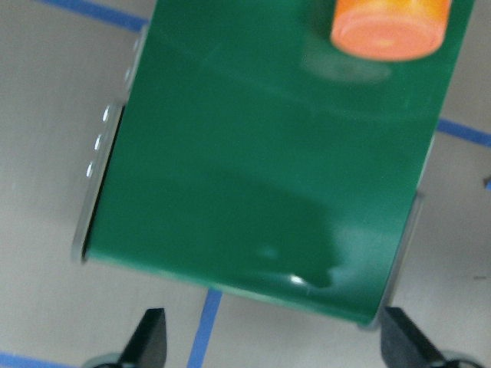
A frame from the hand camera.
L/R of the orange cylinder w.r.t. gripper = right
the orange cylinder offset from the jaw tips along pointing direction (cm) = 1.1
fingers-to-orange cylinder vertical offset, tool frame (cm; positive means up) = 12.7
